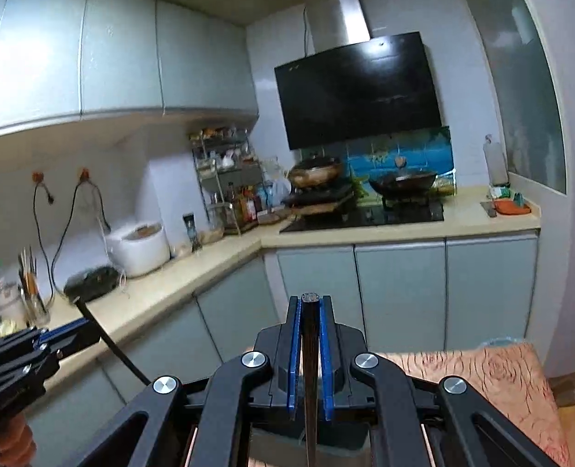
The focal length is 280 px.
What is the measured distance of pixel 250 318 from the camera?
122.9cm

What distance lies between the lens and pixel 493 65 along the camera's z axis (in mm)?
941

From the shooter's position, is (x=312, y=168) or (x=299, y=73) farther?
(x=299, y=73)

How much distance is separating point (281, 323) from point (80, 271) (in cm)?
108.2

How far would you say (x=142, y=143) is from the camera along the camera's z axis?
1.224m

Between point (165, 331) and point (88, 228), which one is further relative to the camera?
point (88, 228)

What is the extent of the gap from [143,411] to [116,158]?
5.324 ft

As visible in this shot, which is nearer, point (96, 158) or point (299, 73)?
point (96, 158)

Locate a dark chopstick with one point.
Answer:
(310, 394)

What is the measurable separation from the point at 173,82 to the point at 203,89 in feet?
0.688

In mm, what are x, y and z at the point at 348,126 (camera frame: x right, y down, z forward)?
(316, -566, 1404)

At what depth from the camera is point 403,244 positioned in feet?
3.338

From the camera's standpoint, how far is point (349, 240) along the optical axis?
112.1 centimetres

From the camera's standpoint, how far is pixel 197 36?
49.16 inches

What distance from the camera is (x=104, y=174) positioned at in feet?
4.148

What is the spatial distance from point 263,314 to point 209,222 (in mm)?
611

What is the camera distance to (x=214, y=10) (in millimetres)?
1290

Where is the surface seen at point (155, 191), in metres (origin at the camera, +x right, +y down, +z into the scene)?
(-0.648, -0.203, 1.274)
